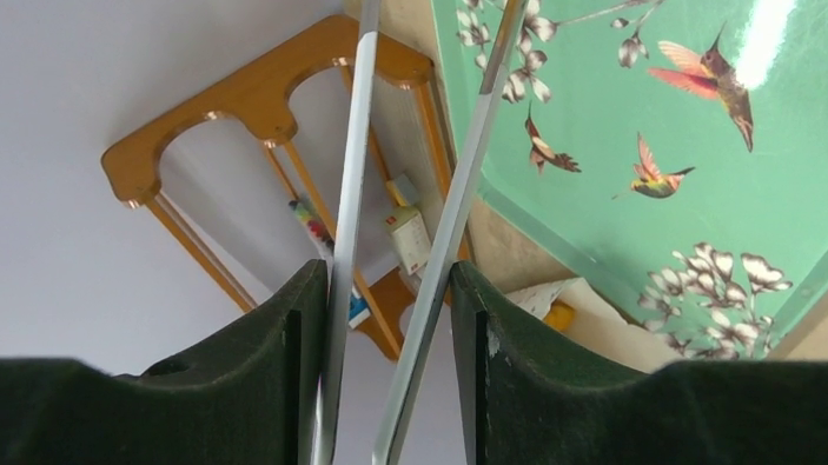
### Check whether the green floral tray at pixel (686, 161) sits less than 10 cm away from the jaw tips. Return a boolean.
False

